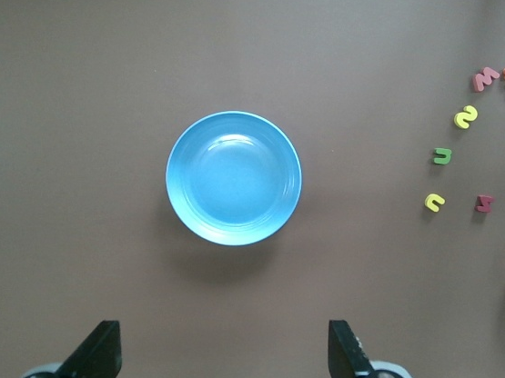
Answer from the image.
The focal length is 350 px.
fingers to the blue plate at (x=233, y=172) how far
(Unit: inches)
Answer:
14.9 inches
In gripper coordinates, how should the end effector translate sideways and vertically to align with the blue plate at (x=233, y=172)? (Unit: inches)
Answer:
0.5 inches to the left and 2.5 inches up
